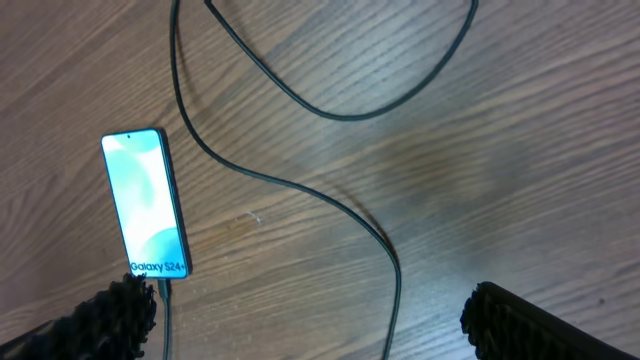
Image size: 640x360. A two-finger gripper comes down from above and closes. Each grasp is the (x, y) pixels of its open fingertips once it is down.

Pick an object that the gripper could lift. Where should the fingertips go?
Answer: [[333, 210], [350, 186]]

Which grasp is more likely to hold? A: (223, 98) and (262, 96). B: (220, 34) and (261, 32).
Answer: B

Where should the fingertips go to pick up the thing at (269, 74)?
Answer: [[242, 65], [264, 44]]

